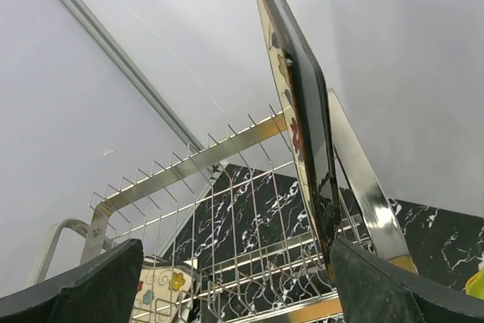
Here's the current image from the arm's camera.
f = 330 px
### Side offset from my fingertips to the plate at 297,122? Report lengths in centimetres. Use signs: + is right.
+3.0

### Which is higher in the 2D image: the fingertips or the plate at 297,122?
The plate at 297,122

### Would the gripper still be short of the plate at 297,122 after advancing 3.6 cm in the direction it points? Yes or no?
Yes

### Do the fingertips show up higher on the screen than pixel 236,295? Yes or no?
Yes

